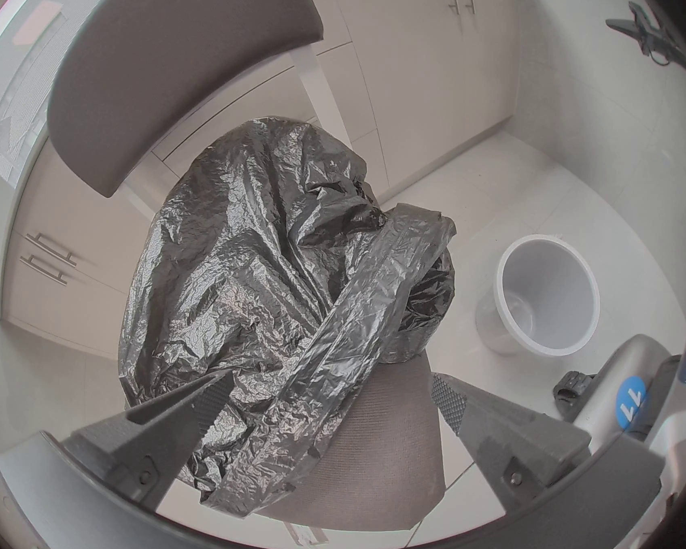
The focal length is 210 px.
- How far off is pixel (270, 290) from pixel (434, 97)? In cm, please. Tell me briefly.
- A string stretched from pixel (434, 97) to pixel (270, 290) would measure 69.3 cm.
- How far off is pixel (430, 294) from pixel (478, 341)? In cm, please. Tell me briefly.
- A string stretched from pixel (478, 341) to pixel (430, 294) would measure 49.0 cm.
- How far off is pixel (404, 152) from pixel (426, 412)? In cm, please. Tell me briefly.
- A string stretched from pixel (426, 412) to pixel (404, 152) would measure 66.2 cm.
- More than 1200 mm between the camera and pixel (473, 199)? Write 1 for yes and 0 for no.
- 0
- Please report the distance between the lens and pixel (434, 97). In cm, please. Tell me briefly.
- From the viewpoint of this photo, pixel (434, 97) is 46.7 cm away.
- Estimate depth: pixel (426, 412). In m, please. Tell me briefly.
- The camera sees pixel (426, 412) at a depth of 0.130 m.
